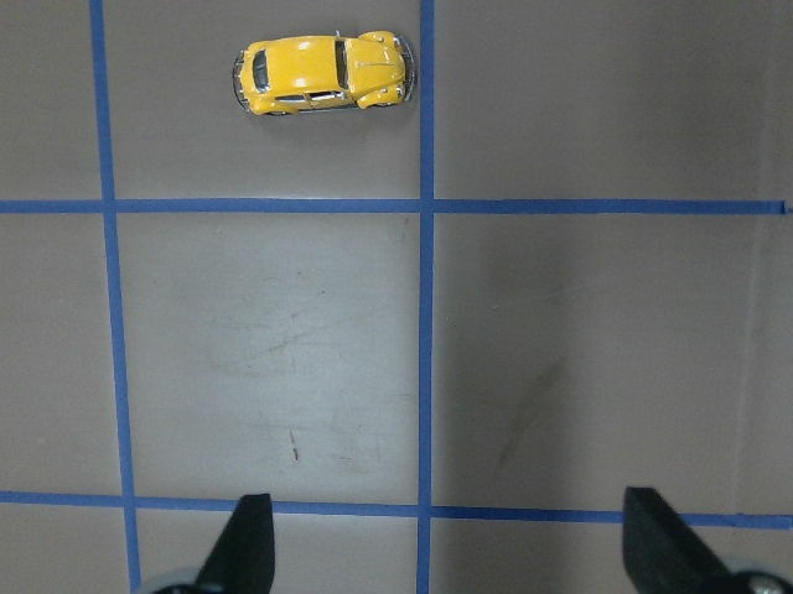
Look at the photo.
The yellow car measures 4.7 cm across.
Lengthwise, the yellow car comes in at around 13.0 cm.
